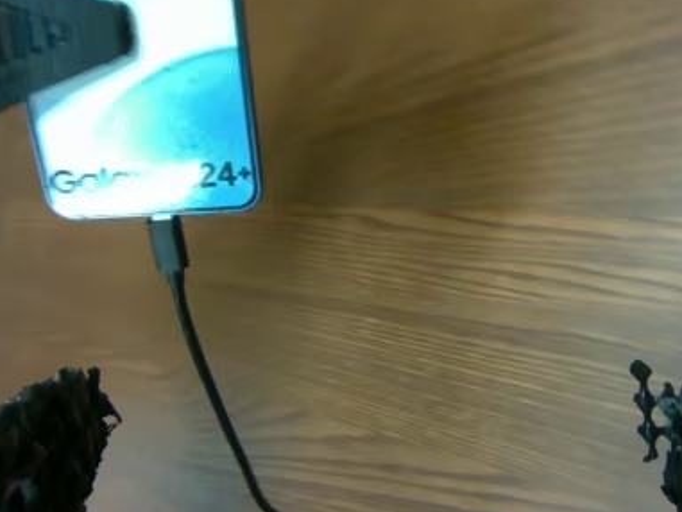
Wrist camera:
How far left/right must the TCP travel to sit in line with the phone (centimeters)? left by 8.6 cm
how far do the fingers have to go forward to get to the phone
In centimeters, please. ~11.6 cm
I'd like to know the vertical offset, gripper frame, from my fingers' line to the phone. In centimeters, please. up by 1.0 cm
